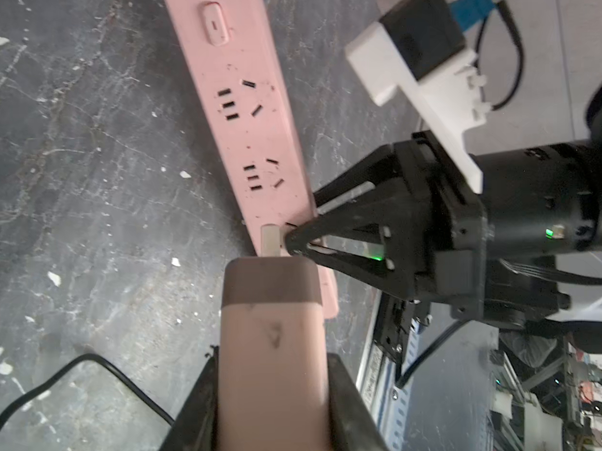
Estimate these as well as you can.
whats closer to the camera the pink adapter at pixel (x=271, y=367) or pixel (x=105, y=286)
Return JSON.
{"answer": "pink adapter at pixel (x=271, y=367)"}

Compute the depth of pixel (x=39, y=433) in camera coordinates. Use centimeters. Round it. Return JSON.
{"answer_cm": 14}

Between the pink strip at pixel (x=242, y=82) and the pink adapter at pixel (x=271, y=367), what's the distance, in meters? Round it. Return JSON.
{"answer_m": 0.13}

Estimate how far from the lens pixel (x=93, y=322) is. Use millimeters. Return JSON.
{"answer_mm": 155}

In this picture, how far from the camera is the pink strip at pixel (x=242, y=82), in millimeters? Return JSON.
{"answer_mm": 159}

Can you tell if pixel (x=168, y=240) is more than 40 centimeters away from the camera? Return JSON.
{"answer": false}

